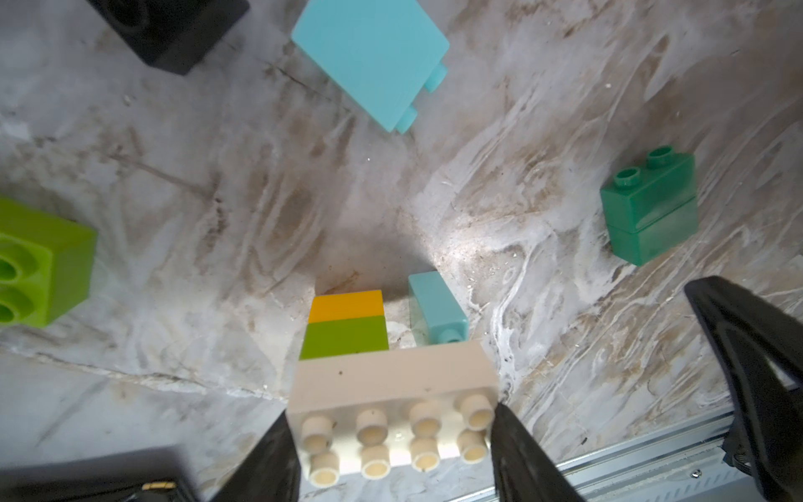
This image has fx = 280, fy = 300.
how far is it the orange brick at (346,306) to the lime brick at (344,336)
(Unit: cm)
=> 1.8 centimetres.
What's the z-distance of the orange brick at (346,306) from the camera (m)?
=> 0.120 metres.
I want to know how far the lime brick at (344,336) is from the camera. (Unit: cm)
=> 10.5 centimetres.
